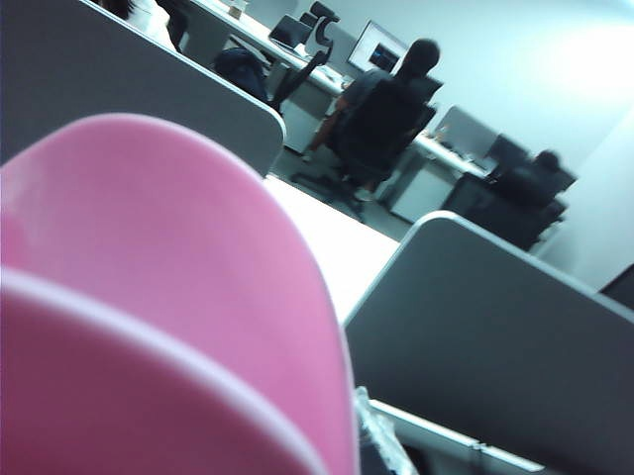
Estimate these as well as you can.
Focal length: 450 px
> Give the range difference of the point at (403, 66) relative to the point at (311, 229). I need it in meters. Roughly is fine. Leave out the unit.
1.7
> Say the depth of the point at (114, 44). I need it in meters. Roughly is fine. Leave out the unit.
0.5
> Camera-to-point at (218, 47) range? I need it in meters. Roughly is fine. Leave out the unit.
3.4
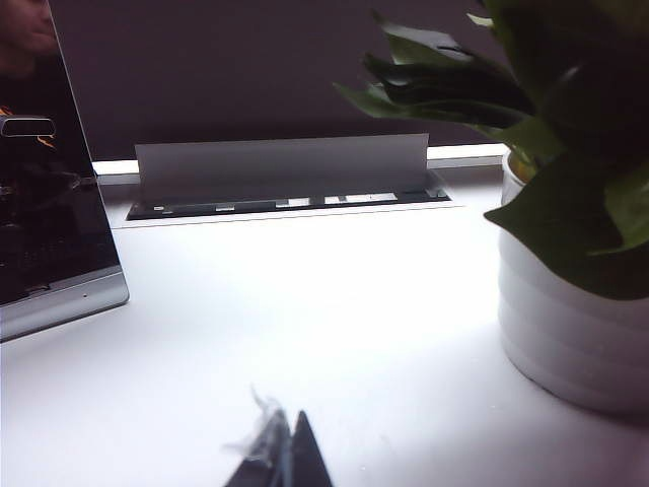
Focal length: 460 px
> Say the depth of the point at (138, 150). I need it in meters. Roughly is fine. Leave out the unit.
0.5
> Camera-to-point at (379, 375) range? I need it in meters. Roughly is fine. Leave out the unit.
0.3
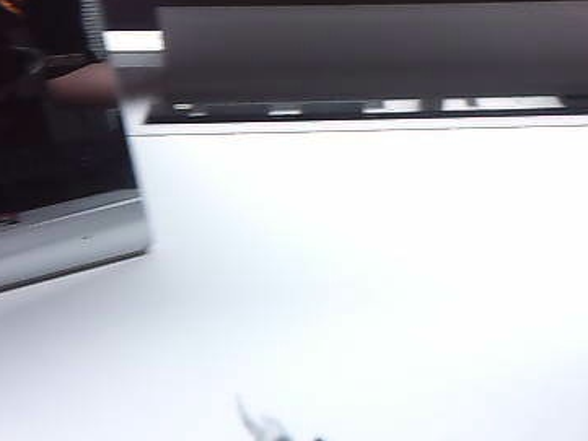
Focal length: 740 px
> Say the depth of the point at (193, 428). I need it in meters. Roughly is fine. Leave out the unit.
0.3
> Camera-to-point at (360, 288) range? I need it in meters. Roughly is fine. Leave out the unit.
0.4
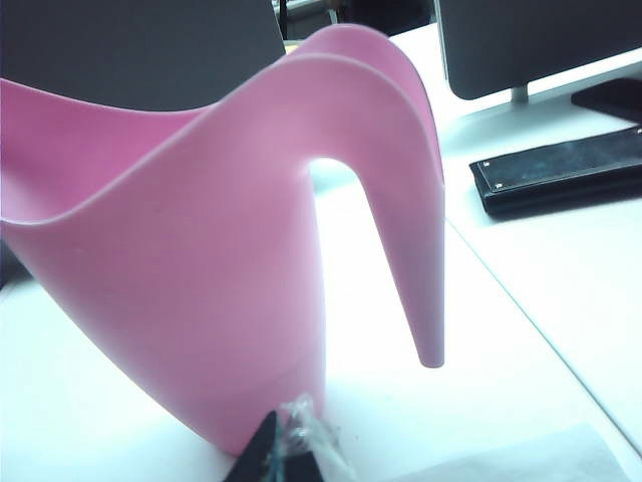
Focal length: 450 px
> Say the depth of the point at (287, 176). I need it in meters. Roughly is fine. Leave out the unit.
0.2
> Camera-to-point at (169, 104) range? I need it in meters. Roughly is fine. Leave out the unit.
0.6
